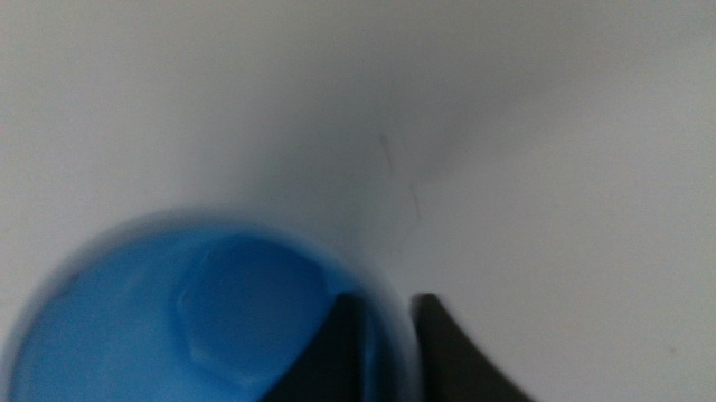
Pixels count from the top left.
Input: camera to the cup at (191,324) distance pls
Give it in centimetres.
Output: 16.0 cm
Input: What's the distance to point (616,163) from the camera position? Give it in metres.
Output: 0.149 m
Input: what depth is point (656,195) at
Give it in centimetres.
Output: 14.8 cm
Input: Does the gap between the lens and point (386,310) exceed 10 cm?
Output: yes
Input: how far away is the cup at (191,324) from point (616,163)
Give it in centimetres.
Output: 13.8 cm
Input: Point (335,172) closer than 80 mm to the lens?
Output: no
